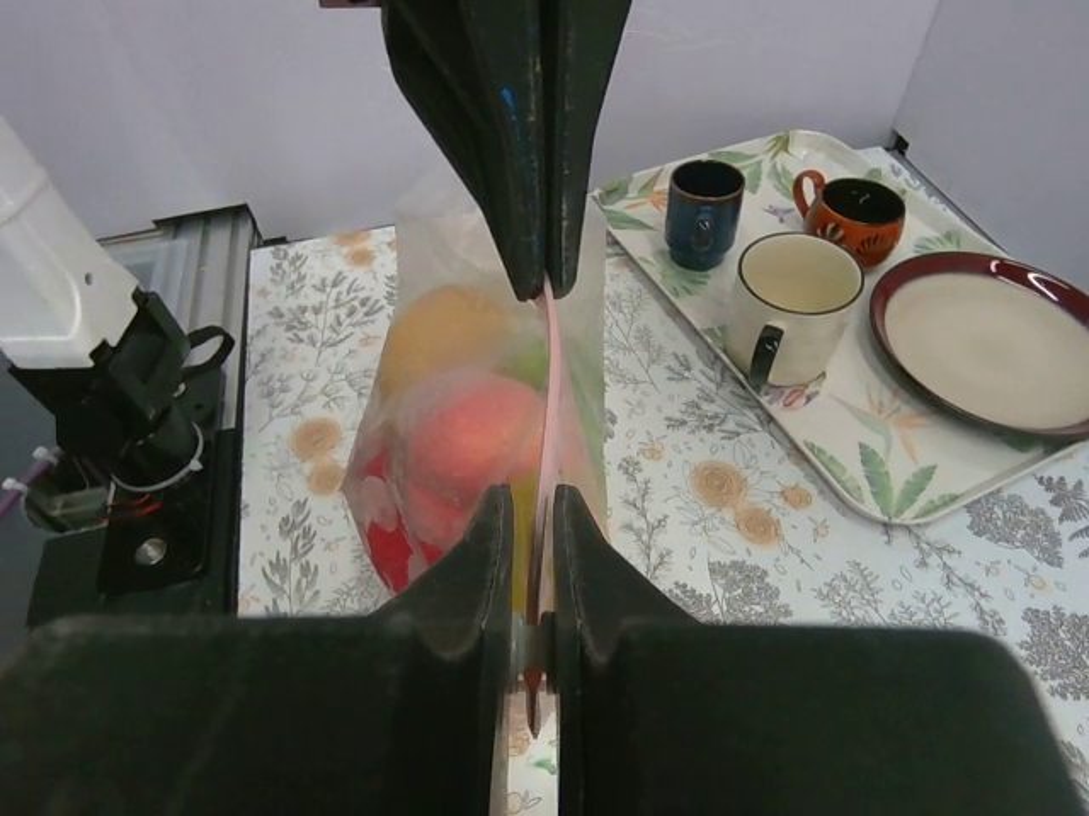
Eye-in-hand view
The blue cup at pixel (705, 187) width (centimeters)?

From the image, the width of the blue cup at pixel (705, 187) is estimated at 5.9 cm.

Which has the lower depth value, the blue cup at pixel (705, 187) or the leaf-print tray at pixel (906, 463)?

The nearer to the camera, of the blue cup at pixel (705, 187) and the leaf-print tray at pixel (906, 463), is the leaf-print tray.

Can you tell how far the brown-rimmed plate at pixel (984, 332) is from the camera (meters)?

From the viewpoint of this photo, the brown-rimmed plate at pixel (984, 332) is 0.547 m away.

